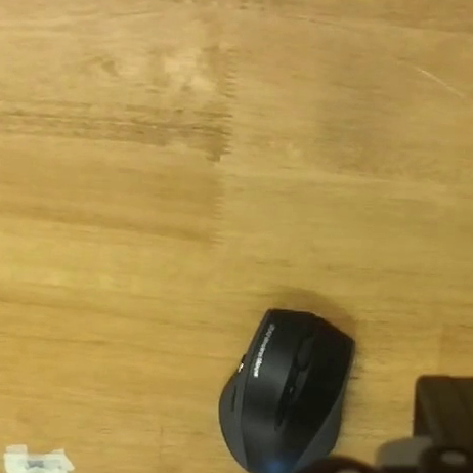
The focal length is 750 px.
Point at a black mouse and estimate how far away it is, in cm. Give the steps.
Location: (282, 396)
Edge pixels: (227, 384), (342, 406)
Apparent size = sqrt((342 - 227)^2 + (406 - 384)^2) = 117 px
True size ≈ 6.5 cm
Distance = focal length * true size / apparent size = 750 * 6.5 / 117 = 41.7 cm
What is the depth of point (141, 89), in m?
0.397
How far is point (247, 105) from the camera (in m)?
0.399
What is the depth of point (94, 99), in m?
0.398
